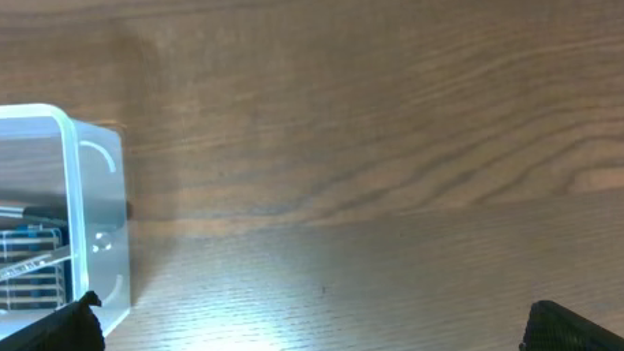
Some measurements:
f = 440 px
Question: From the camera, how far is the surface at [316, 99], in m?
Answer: 0.376 metres.

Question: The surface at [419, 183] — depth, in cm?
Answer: 37.4 centimetres.

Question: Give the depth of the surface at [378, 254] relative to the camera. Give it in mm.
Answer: 377 millimetres.

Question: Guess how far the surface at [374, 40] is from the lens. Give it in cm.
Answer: 37.2 centimetres.

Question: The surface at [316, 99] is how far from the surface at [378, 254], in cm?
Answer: 14.2 centimetres.

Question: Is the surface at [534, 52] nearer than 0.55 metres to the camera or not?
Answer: Yes.

